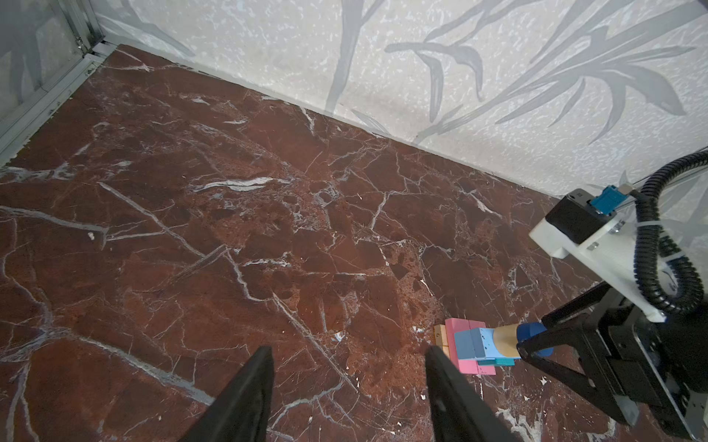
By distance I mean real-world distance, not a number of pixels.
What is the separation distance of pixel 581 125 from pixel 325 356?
658 millimetres

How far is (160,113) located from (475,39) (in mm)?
490

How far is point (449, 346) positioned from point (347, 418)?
0.500ft

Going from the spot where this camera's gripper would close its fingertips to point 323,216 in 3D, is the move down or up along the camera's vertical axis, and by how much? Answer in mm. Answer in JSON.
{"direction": "up", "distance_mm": 56}

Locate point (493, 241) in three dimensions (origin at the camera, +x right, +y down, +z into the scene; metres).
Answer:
(0.272, 0.038, 0.481)

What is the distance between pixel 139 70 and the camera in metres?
0.366

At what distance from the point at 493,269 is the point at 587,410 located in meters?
0.229

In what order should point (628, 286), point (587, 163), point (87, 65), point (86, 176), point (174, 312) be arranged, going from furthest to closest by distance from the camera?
point (587, 163), point (87, 65), point (86, 176), point (174, 312), point (628, 286)

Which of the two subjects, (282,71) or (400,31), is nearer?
(400,31)

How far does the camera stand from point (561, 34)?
0.393 m

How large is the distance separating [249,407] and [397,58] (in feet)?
1.579

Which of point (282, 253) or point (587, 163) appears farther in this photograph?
point (587, 163)

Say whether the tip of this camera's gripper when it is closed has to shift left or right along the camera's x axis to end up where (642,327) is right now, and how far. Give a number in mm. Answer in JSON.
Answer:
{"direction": "right", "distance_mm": 195}

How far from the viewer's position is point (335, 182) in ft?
1.327

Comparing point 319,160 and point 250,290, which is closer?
point 250,290

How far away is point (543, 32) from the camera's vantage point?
39.1 cm

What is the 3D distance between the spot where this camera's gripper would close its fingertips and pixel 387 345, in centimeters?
24.5

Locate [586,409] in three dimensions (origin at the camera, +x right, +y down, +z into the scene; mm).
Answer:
(359, 272, 381)

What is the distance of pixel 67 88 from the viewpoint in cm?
31.9

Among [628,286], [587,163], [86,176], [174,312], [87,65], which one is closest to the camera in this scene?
[628,286]

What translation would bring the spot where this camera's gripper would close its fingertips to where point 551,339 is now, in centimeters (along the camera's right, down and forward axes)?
(16.8, 4.3, 11.4)

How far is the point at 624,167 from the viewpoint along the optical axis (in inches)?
24.25

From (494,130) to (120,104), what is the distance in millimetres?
651

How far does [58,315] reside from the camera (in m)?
0.220

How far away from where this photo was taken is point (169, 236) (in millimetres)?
280

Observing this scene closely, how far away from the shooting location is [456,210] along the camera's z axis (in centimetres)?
48.3

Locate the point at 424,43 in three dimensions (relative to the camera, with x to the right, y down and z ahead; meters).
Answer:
(0.118, -0.271, 0.407)
